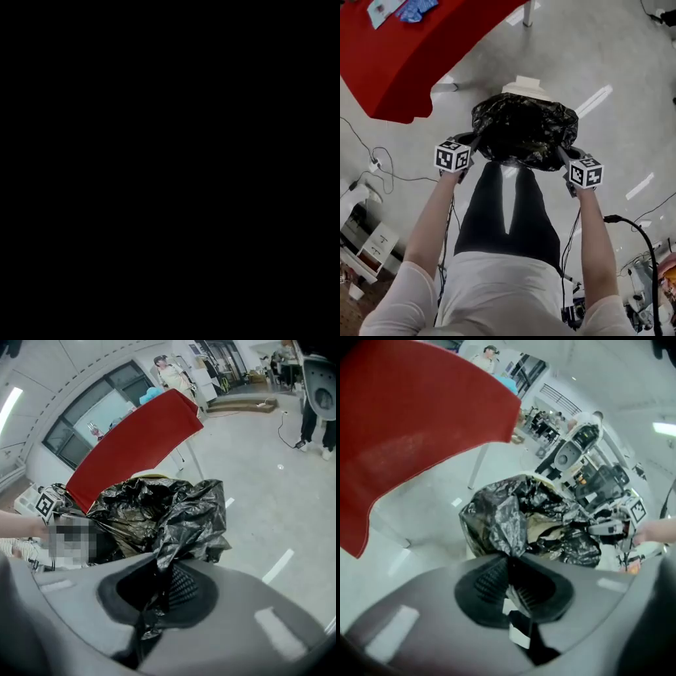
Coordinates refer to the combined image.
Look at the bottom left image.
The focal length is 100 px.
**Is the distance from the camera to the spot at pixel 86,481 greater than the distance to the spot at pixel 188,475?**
no

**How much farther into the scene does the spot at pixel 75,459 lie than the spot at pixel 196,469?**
~96.2cm

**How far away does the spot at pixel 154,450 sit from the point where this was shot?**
~47.4cm

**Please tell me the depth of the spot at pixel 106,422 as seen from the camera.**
~193.2cm

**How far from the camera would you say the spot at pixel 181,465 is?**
~122.9cm

